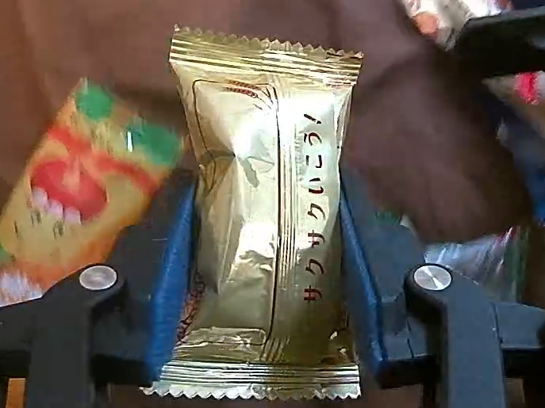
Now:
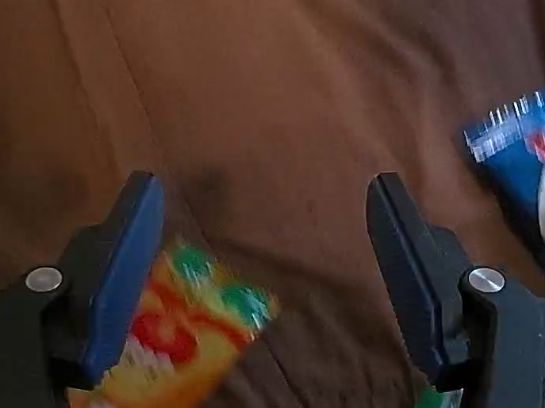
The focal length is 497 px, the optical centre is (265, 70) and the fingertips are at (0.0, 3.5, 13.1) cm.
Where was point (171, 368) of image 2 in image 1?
[78, 221]
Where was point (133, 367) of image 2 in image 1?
[40, 224]
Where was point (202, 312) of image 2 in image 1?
[107, 155]
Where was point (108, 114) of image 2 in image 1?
out of view
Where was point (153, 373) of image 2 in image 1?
[60, 228]
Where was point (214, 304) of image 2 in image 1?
[120, 146]
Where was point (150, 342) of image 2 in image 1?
[56, 195]
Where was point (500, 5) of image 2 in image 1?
out of view
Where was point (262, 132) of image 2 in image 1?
out of view
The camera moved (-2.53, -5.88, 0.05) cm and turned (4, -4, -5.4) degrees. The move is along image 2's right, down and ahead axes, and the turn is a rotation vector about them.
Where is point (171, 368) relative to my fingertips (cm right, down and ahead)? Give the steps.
In image 1: (78, 221)
Lens distortion: too large to triangulate
Depth by eye ≈ 17.3 cm
Right of the camera ≈ -3.8 cm
Down from the camera ≈ 12.1 cm
Offset = (right, down, depth) - fingertips = (-3.8, 12.1, 17.3) - (0.0, 3.5, 13.1) = (-3.8, 8.6, 4.2) cm
Between the fingers? no
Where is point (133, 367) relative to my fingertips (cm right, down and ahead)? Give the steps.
In image 1: (40, 224)
Lens distortion: too large to triangulate
Depth by eye ≈ 17.0 cm
Right of the camera ≈ -5.3 cm
Down from the camera ≈ 12.1 cm
Offset = (right, down, depth) - fingertips = (-5.3, 12.1, 17.0) - (0.0, 3.5, 13.1) = (-5.3, 8.6, 3.9) cm
Between the fingers? no
